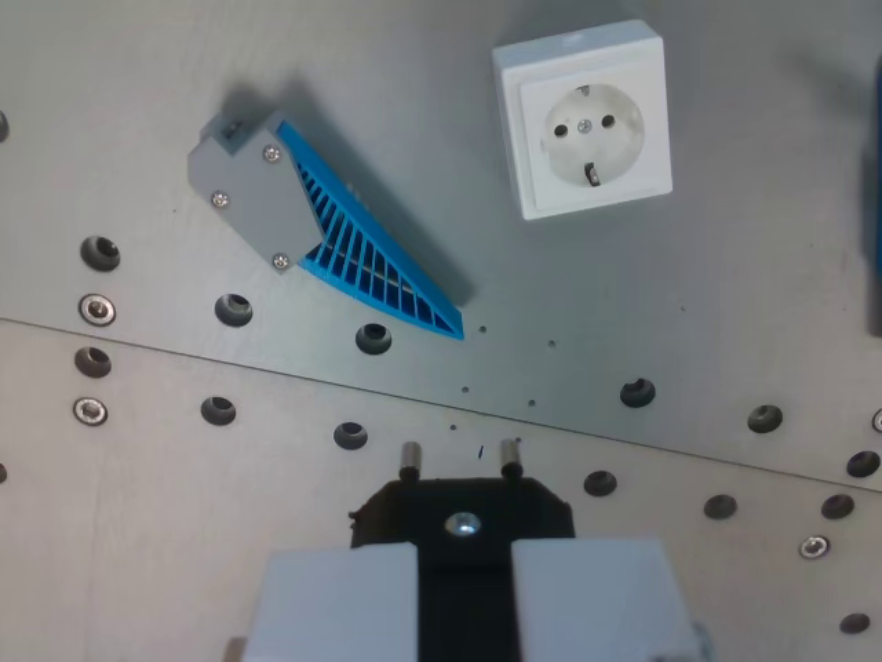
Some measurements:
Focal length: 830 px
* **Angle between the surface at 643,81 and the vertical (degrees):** 80
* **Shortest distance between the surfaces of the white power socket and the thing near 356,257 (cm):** 5.9
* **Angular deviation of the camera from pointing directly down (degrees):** 27
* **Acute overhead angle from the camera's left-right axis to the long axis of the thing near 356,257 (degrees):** 50
